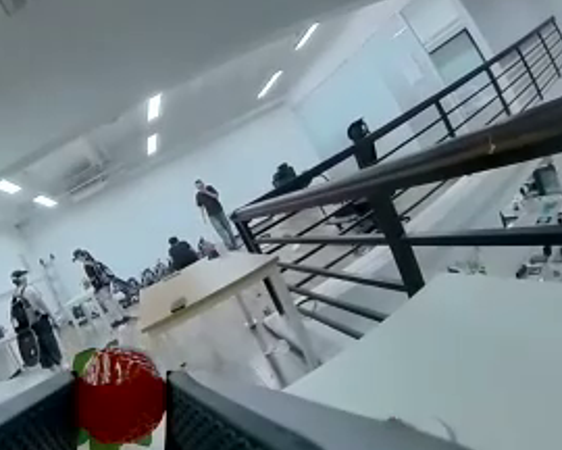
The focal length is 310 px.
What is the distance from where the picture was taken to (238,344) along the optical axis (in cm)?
269.1

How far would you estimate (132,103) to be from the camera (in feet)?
7.031

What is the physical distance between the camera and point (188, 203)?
5691mm

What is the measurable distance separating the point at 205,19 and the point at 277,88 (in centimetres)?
383.4

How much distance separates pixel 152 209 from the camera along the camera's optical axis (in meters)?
5.339

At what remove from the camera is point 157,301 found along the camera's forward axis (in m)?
1.905

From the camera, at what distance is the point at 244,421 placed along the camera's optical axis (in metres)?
0.071

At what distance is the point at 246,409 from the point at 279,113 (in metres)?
6.577

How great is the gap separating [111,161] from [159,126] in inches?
41.94

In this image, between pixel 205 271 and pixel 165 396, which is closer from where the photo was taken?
pixel 165 396

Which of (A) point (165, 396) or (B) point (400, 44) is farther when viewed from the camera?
(B) point (400, 44)

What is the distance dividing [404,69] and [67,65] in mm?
5408

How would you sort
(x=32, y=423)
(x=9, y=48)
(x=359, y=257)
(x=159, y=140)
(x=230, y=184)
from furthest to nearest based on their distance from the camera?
(x=230, y=184), (x=159, y=140), (x=359, y=257), (x=9, y=48), (x=32, y=423)

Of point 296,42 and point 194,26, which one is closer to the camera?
point 194,26

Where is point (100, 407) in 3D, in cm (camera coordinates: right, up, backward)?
(-4.9, -5.8, -7.7)

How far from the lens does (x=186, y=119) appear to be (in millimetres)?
5191

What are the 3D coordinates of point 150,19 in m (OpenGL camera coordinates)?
(-0.905, 1.706, -2.160)

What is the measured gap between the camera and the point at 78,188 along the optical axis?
4.636m

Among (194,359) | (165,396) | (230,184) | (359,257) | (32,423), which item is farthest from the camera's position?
(230,184)

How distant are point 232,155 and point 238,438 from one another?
6.032m

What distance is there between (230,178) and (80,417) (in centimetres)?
596.8

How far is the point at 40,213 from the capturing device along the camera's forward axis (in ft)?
14.264

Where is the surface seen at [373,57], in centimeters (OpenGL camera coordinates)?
(191.0, 301.6, -593.4)
